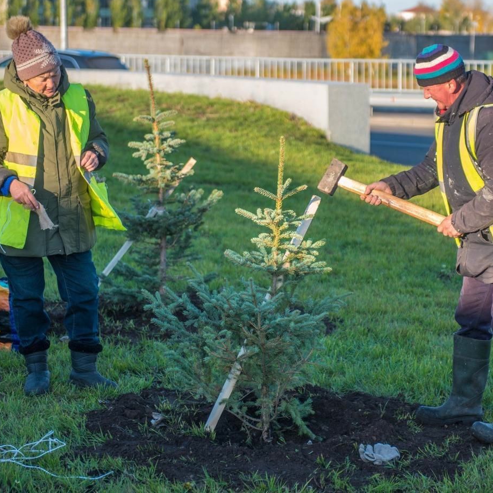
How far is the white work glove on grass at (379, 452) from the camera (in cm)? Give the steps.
Edge pixels: (359, 455), (399, 453)
Actual size ~ 19.3 cm
Apparent size = sqrt((399 - 359)**2 + (455 - 453)**2) = 40 px
Focal length ~ 850 px
Distance from the camera = focal length * actual size / apparent size = 850 * 19.3 / 40 = 410.1 cm
